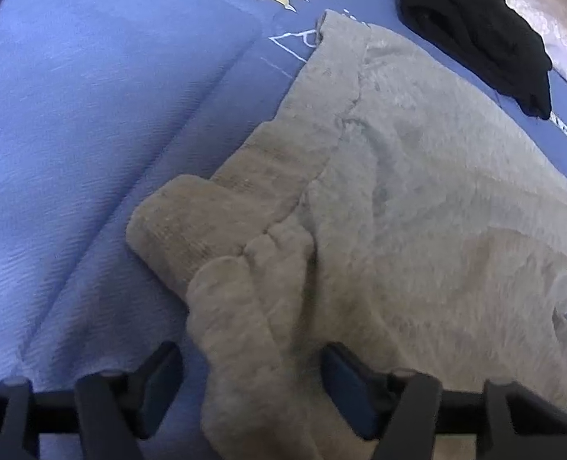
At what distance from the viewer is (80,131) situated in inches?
6.89

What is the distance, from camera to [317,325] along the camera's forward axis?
0.16 meters

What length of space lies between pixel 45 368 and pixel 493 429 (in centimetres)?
12.6

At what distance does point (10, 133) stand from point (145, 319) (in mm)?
100

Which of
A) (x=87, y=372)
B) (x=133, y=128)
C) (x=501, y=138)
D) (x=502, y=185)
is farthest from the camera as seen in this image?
(x=501, y=138)

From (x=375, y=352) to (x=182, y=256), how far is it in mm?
86

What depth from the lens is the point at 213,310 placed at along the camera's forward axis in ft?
0.45

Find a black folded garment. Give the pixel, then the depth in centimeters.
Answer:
(472,22), 42.0 centimeters

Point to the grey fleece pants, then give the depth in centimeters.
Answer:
[412, 223], 22.3 centimeters

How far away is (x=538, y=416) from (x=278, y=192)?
139 millimetres

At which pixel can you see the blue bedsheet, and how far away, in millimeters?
(70,129), 173 millimeters

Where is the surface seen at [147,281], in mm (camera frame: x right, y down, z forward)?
(-49, 19, 153)

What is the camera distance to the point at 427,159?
0.843 ft

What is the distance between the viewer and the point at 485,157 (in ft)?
0.97

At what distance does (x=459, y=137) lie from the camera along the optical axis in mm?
291

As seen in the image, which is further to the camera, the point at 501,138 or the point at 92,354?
the point at 501,138

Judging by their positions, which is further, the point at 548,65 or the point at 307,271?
the point at 548,65

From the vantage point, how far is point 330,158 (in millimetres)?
219

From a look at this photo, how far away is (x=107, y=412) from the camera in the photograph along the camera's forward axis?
7.6 centimetres

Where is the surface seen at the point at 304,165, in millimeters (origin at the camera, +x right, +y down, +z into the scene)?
(10, -31, 210)
